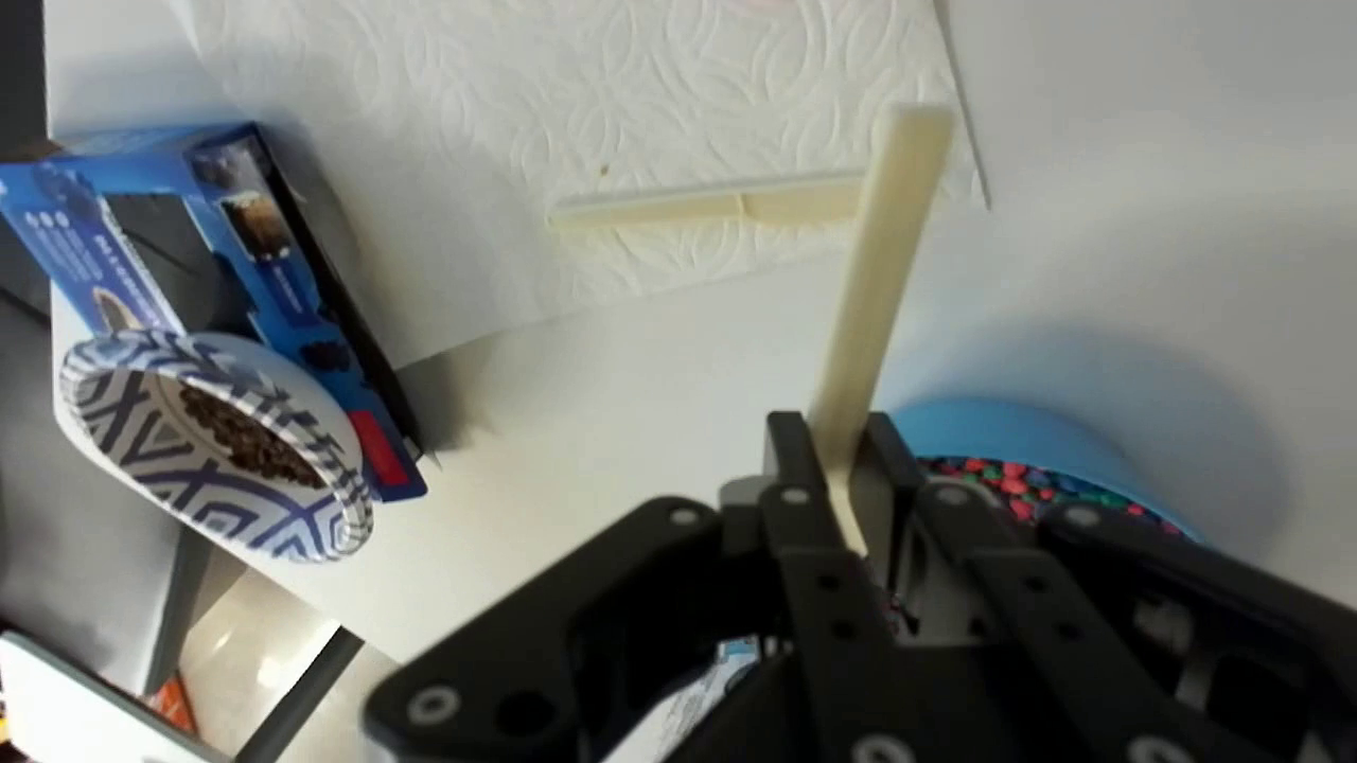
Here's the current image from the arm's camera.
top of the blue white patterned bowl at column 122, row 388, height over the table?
0.093 meters.
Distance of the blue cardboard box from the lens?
0.327 meters.
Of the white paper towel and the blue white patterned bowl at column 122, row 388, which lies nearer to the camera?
The white paper towel.
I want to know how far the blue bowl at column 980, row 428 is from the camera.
0.248 meters.
